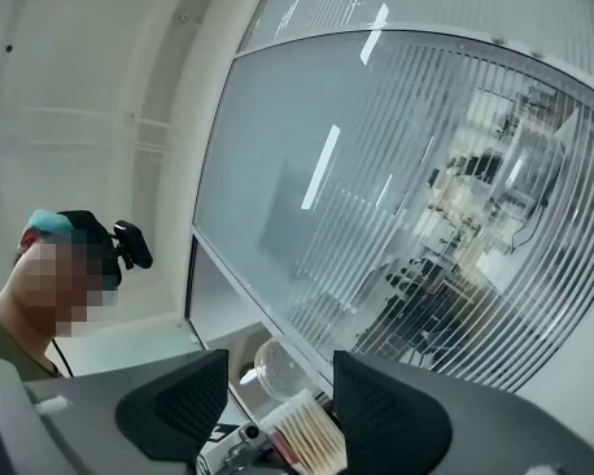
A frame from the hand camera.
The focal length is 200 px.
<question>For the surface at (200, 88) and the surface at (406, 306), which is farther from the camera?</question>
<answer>the surface at (200, 88)</answer>
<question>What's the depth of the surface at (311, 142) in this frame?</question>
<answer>61.7 centimetres</answer>
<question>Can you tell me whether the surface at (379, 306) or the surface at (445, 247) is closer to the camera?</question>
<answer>the surface at (445, 247)</answer>
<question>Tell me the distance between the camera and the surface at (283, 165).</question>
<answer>69.9 centimetres</answer>
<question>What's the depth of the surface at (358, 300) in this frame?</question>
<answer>53.0 centimetres</answer>
